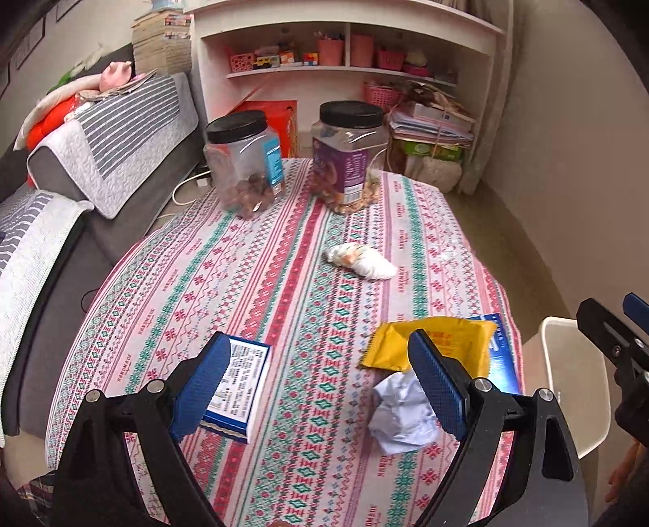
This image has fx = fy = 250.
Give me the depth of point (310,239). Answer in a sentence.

From the lens, point (310,239) is about 36.5 centimetres away.

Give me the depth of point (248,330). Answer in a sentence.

From the lens, point (248,330) is about 27.0 centimetres away.

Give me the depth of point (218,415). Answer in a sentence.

From the lens, point (218,415) is about 19.1 centimetres away.

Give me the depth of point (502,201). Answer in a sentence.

From the lens, point (502,201) is about 75.9 centimetres away.

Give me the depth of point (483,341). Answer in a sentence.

From the lens, point (483,341) is about 19.4 centimetres away.

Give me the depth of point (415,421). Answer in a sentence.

From the lens, point (415,421) is about 15.5 centimetres away.

